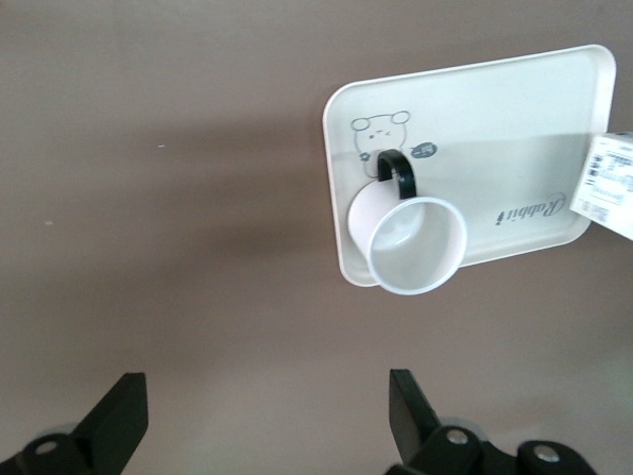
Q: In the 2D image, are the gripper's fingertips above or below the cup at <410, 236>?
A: The gripper's fingertips appear below the cup at <410, 236> in the 2D image.
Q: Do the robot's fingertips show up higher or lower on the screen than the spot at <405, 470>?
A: In the photo, the robot's fingertips appear higher than the spot at <405, 470>.
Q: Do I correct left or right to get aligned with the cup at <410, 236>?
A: Right!
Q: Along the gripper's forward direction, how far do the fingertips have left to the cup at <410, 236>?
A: 29.8 cm along the approach axis.
